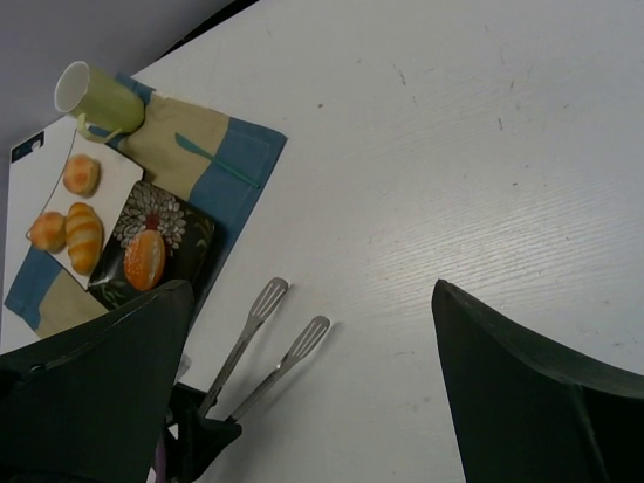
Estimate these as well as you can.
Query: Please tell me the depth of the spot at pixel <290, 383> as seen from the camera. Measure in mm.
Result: 536 mm
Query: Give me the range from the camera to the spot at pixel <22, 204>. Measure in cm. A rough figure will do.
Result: 89 cm
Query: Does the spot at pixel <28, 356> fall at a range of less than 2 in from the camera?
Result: no
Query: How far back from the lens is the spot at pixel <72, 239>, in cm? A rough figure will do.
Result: 72 cm
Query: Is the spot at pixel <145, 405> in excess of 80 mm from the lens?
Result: yes
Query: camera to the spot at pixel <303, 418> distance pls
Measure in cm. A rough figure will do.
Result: 52 cm
